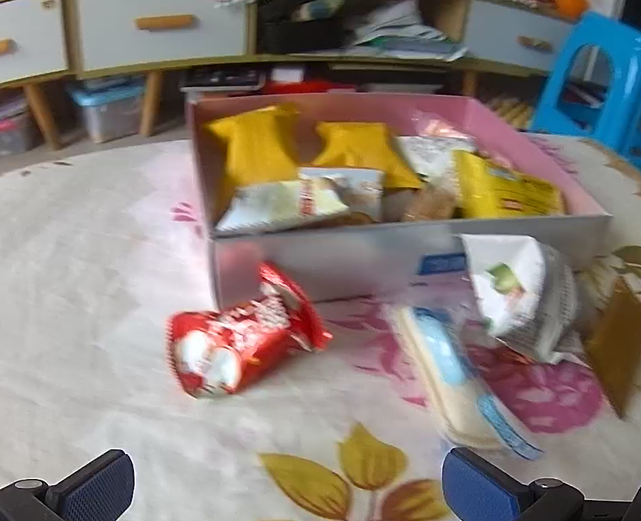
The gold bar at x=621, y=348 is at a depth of 0.245 m.
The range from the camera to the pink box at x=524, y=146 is 0.376 m.
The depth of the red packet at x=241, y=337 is 0.221 m.
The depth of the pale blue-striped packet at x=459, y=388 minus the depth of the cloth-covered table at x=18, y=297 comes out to -0.053 m.
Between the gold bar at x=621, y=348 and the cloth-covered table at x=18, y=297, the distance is 0.347 m.
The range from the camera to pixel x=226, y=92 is 1.123 m.
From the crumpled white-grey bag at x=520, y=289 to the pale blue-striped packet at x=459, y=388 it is 0.072 m.
